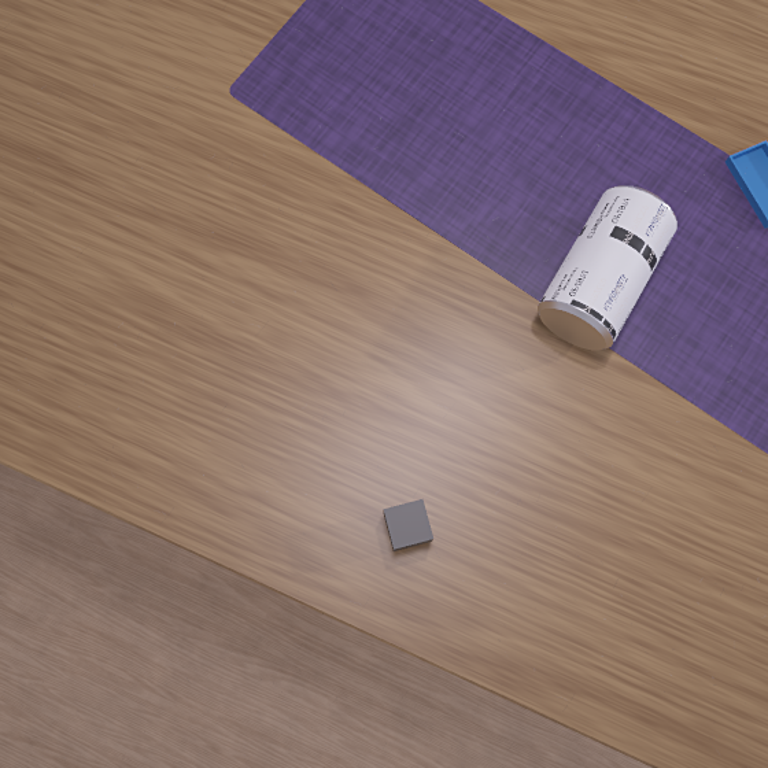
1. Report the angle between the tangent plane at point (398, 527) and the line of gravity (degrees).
89 deg.
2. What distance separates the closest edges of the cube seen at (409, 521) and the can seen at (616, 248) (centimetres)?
17.7 cm.
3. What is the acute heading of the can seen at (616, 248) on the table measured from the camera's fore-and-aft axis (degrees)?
30 deg.
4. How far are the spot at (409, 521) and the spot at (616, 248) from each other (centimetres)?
26.4 cm.
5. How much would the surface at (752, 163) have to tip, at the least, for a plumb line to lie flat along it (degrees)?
90 deg.
